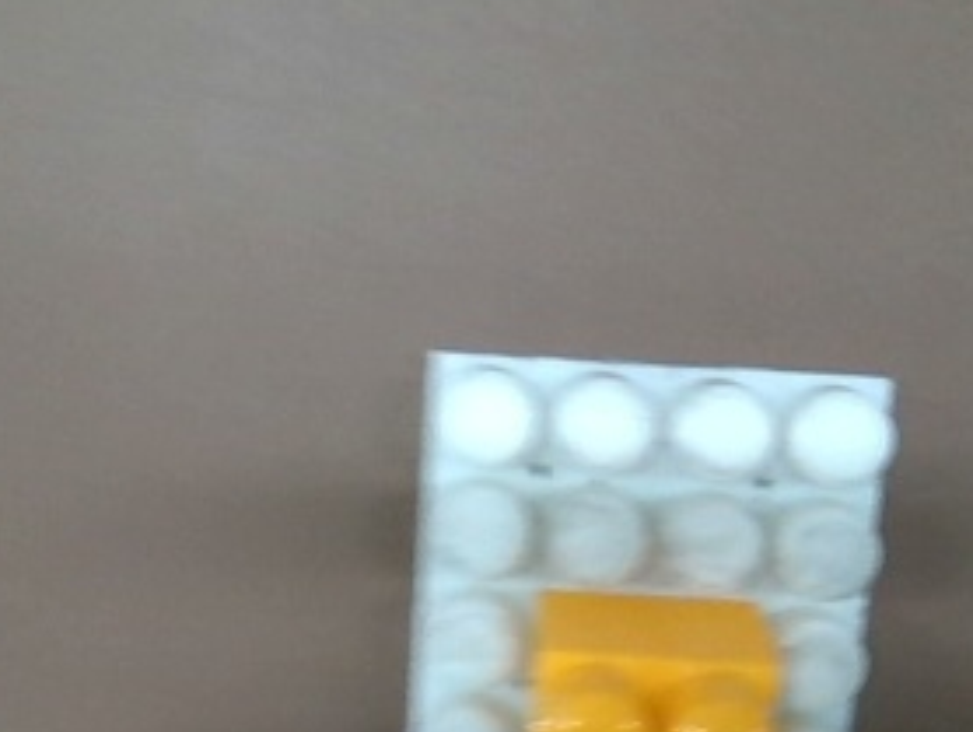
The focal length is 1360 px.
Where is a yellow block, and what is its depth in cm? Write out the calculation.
Location: (652, 681)
Endpoints: (528, 684), (780, 700)
Span in the image = √((780 − 528)² + (700 − 684)²) = 253 px
Physical span ≈ 6.4 cm
Distance from the camera = focal length × physical span / span in the image = 1360 × 6.4 / 253 = 34.4 cm
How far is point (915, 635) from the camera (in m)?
0.398
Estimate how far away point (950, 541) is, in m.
0.392
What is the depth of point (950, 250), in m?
0.374
